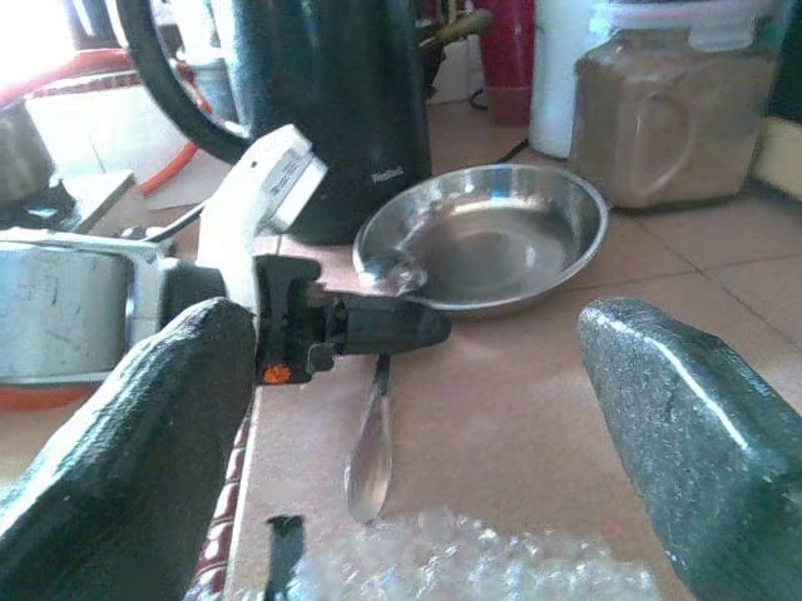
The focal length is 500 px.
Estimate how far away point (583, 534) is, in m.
0.188
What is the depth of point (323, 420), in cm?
25.6
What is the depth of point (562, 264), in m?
0.324
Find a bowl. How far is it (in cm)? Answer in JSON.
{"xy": [481, 239], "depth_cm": 37.0}
